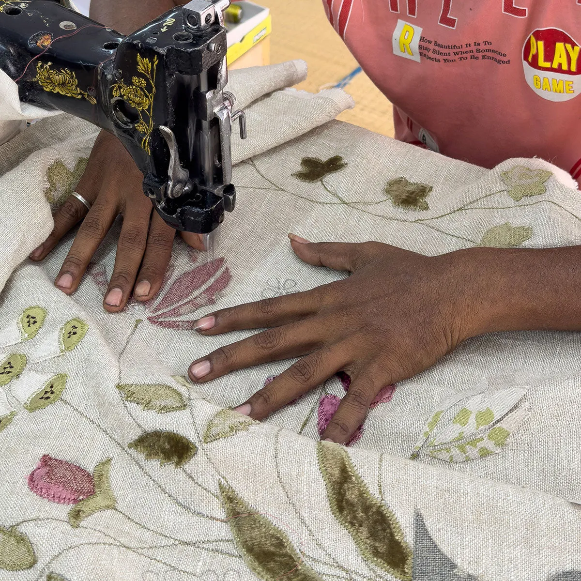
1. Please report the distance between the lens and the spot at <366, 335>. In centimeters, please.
70.8 centimeters
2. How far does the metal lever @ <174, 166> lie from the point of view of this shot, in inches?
26.2 inches
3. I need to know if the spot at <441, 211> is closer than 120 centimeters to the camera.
yes
